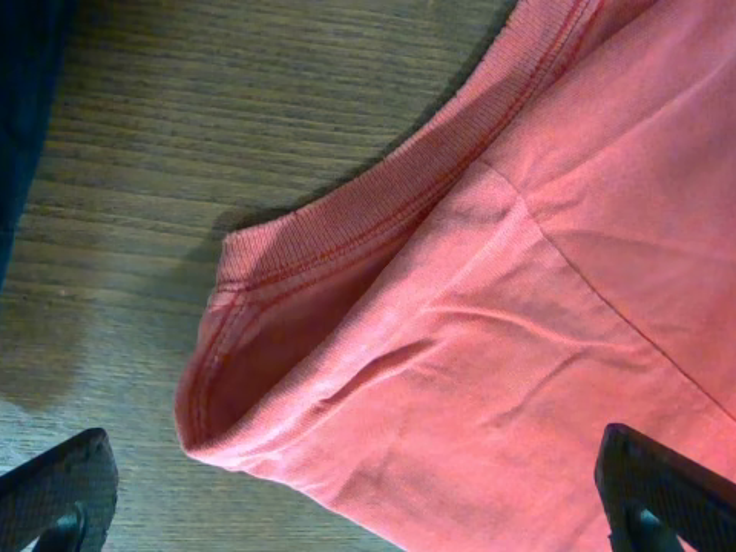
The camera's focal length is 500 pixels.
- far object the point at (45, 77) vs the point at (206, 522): The point at (206, 522).
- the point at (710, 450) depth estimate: 18.7 cm.
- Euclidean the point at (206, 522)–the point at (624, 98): 19.5 cm.
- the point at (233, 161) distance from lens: 14.7 cm.
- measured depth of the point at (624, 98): 15.6 cm.
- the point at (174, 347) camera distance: 15.5 cm.
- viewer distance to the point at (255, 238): 15.1 cm.
